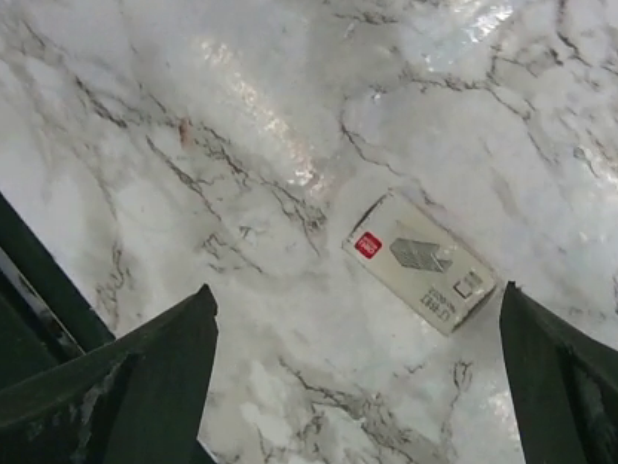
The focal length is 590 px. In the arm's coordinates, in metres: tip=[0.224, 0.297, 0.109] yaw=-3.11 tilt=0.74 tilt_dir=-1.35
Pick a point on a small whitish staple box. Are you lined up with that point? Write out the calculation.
Small whitish staple box: at (415, 256)
Spot straight below the gripper: (401, 250)
Error right in the picture ≈ 0.005 m
Error up in the picture ≈ -0.002 m
Picture right, in the arm's axes = (cos(yaw), sin(yaw)) = (cos(-3.11), sin(-3.11)) = (-1.000, -0.032)
Picture up, in the arm's axes = (-sin(yaw), cos(yaw)) = (0.032, -1.000)
Move = error right · picture right + error up · picture up = 0.005 · (-1.000, -0.032) + (-0.002) · (0.032, -1.000) = (-0.005, 0.002) m
Goal = tip + move = (0.224, 0.297) + (-0.005, 0.002) = (0.219, 0.299) m
Distance to move = √((-0.005)² + 0.002²) = 0.005 m
Lined up (within 0.02 m)? 0.005 < 0.02, so yes
